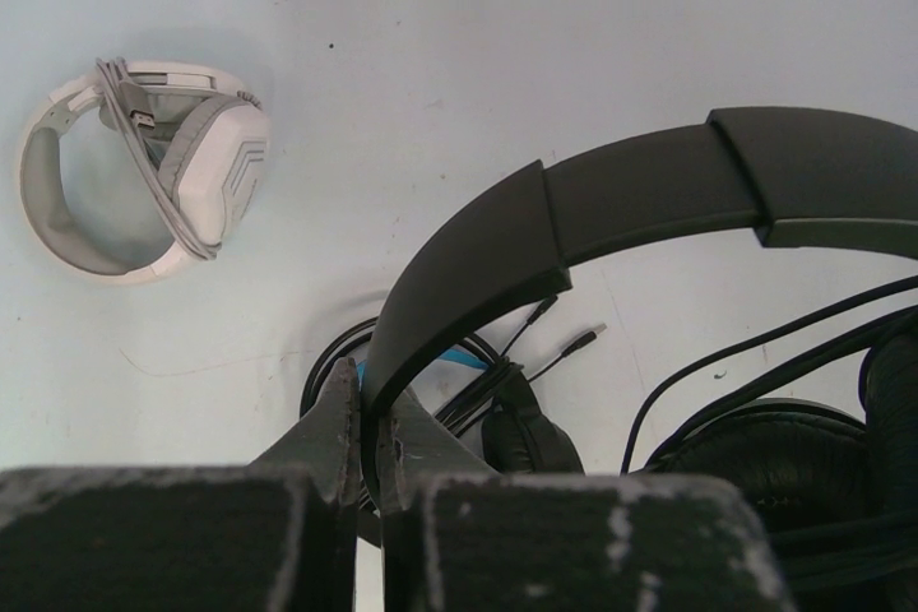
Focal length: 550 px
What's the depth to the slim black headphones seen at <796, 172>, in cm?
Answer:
7.0 cm from the camera.
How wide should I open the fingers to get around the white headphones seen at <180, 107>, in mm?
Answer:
Roughly 193 mm.
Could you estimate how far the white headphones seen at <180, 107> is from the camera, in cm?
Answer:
Roughly 40.7 cm from the viewpoint.
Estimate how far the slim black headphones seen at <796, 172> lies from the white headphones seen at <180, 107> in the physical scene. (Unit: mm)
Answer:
I'd say 415 mm.
